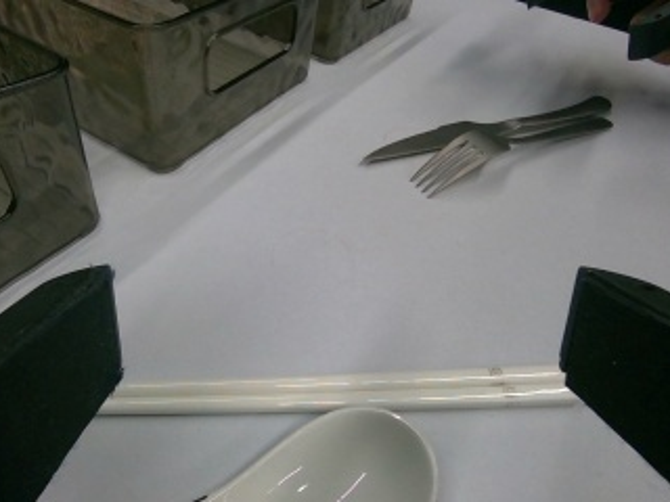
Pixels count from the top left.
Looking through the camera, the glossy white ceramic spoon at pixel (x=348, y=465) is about 6.1 in away.
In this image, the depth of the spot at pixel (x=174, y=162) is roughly 9.2 in.
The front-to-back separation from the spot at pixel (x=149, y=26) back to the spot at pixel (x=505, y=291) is 1.8 in.
